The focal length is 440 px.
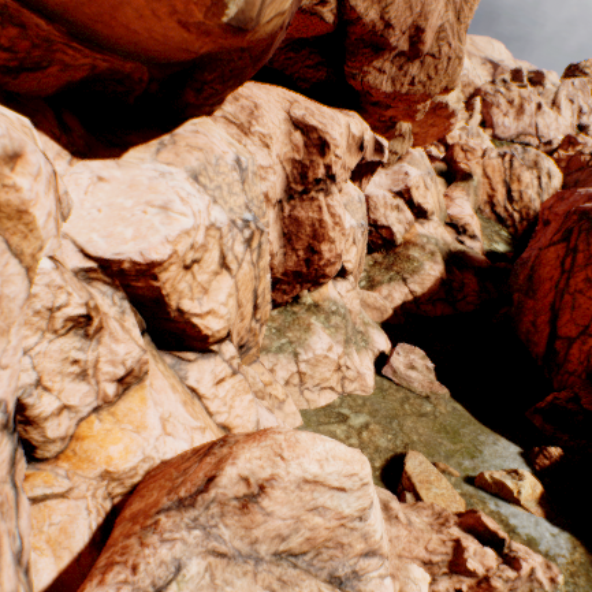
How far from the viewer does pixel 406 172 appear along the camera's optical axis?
32.4m

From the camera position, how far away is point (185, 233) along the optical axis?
378 inches

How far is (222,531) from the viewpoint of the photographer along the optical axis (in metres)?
6.64

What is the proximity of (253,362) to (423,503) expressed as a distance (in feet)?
25.5

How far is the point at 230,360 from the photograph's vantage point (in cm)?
1190

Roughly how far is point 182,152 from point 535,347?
2182 cm

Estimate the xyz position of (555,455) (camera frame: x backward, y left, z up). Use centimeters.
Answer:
(-1579, -1042, -638)

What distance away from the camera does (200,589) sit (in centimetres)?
607

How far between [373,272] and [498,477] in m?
17.5

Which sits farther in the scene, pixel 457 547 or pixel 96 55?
pixel 457 547

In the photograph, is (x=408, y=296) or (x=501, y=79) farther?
(x=501, y=79)

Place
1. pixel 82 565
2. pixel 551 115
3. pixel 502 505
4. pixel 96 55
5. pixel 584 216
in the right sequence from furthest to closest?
pixel 551 115, pixel 584 216, pixel 502 505, pixel 96 55, pixel 82 565

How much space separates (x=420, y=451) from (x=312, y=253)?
904 centimetres

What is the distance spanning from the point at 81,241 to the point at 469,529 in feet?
39.6

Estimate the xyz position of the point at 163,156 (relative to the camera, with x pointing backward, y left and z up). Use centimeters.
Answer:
(-1159, 312, 329)

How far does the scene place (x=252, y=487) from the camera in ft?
22.4

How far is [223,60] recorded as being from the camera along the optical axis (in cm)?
1179

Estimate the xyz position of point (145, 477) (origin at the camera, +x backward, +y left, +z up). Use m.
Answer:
(-8.38, 2.84, -3.50)

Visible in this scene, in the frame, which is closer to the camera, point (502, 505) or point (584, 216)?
point (502, 505)

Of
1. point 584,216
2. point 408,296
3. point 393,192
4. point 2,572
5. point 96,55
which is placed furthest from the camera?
point 393,192

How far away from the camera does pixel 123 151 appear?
11522mm

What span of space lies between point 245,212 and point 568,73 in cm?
7617

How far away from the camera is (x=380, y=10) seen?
19648 millimetres
